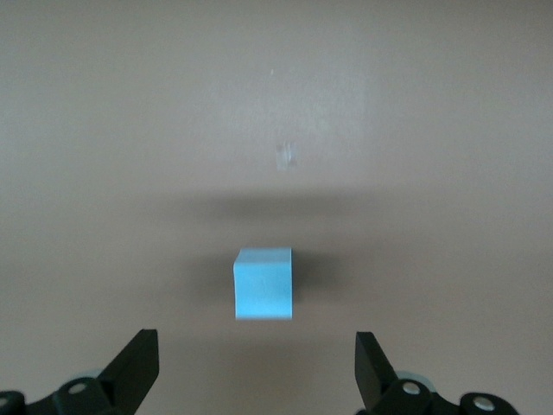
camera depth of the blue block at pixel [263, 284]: 35.1 cm
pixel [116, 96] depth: 37.6 cm
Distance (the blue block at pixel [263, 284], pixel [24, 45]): 37.2 cm
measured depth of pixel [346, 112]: 37.1 cm
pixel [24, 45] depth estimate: 36.8 cm
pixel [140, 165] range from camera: 39.1 cm
